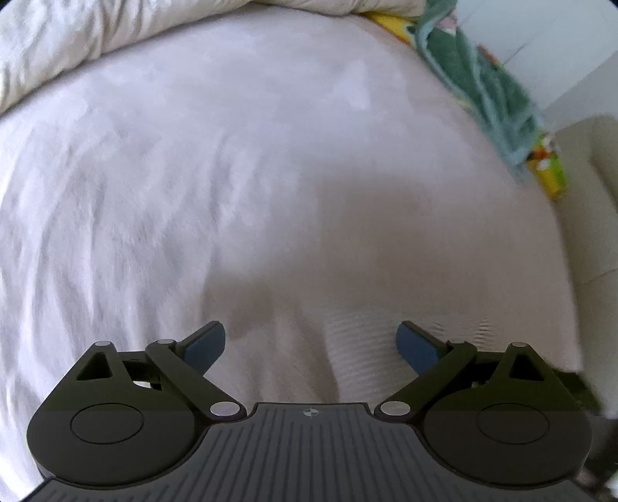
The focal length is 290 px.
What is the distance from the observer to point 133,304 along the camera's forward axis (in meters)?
0.131

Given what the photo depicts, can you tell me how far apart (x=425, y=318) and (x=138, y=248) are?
21.8 cm

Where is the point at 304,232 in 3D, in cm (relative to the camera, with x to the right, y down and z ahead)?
(-0.7, -1.8, 20.2)

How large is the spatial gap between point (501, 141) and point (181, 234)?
77.6 centimetres

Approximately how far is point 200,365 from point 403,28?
944mm

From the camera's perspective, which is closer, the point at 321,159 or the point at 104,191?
the point at 104,191

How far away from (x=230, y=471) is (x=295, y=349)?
0.125 m

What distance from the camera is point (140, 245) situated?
144mm

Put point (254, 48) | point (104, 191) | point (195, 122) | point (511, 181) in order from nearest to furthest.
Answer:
point (104, 191) → point (195, 122) → point (254, 48) → point (511, 181)

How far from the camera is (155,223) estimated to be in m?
0.153

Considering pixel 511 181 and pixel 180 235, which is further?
pixel 511 181

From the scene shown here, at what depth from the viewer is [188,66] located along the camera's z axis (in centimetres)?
21.2

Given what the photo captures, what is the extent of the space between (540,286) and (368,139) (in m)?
0.421

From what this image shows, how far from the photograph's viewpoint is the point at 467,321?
0.836 feet

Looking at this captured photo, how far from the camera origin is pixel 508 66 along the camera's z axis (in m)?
1.355

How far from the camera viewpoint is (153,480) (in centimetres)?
3.6

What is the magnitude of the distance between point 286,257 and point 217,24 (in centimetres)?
31.8

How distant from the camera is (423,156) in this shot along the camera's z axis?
0.338 meters

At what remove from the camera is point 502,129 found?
59.8 centimetres

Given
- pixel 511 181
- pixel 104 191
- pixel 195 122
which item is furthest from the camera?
pixel 511 181

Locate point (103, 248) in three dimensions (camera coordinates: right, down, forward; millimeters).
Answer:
(-117, -5, 131)

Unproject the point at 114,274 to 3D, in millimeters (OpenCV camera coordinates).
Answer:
(-107, 9, 130)
